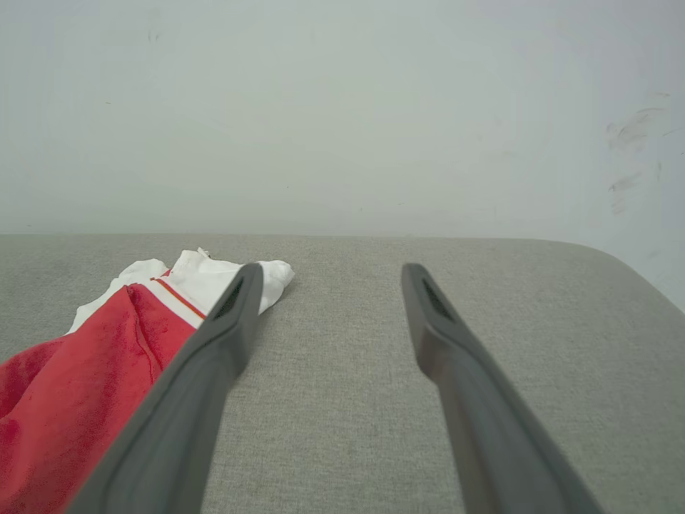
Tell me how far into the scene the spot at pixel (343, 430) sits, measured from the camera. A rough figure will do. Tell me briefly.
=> Close to 24 cm.
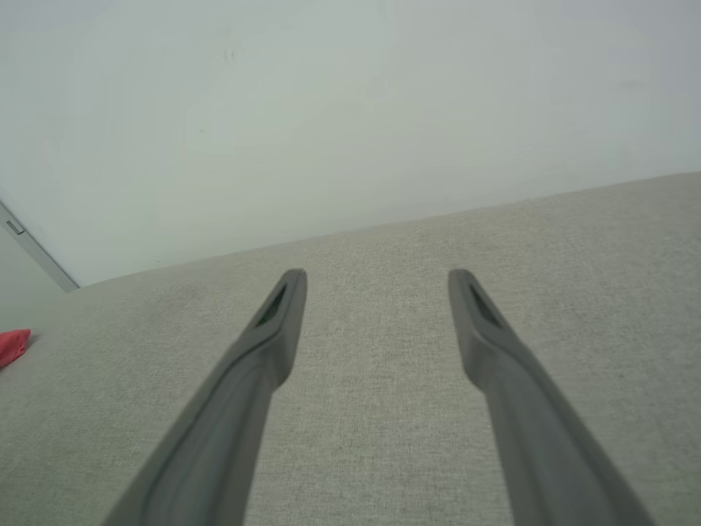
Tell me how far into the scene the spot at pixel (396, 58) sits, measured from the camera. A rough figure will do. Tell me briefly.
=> Close to 50 cm.
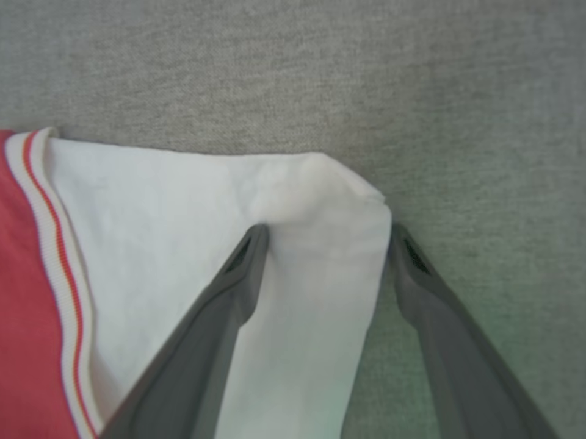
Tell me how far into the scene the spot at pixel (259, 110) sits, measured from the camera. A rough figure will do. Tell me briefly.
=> Close to 10 cm.
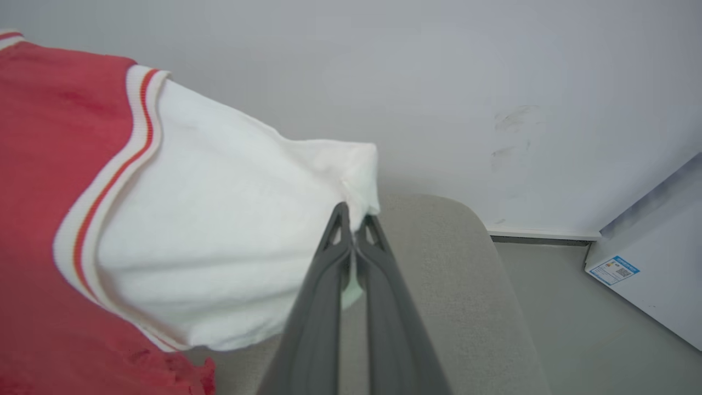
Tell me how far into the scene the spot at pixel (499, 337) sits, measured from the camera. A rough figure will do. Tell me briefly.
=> Close to 36 cm.
